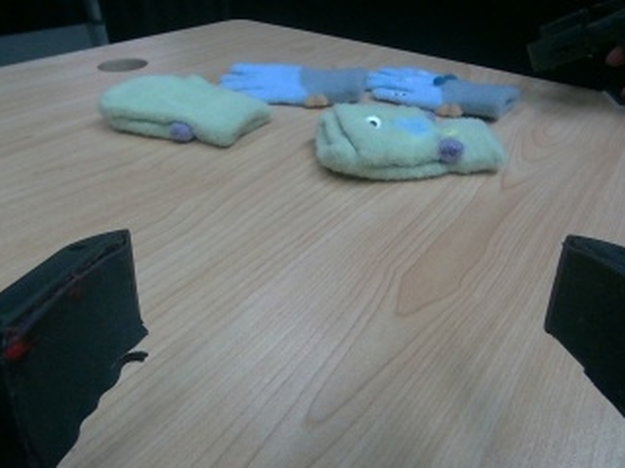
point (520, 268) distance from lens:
19.9 centimetres
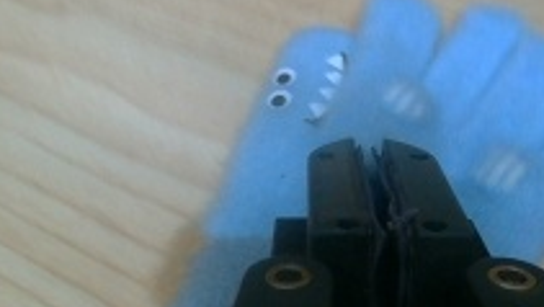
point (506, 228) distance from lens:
9.6 centimetres
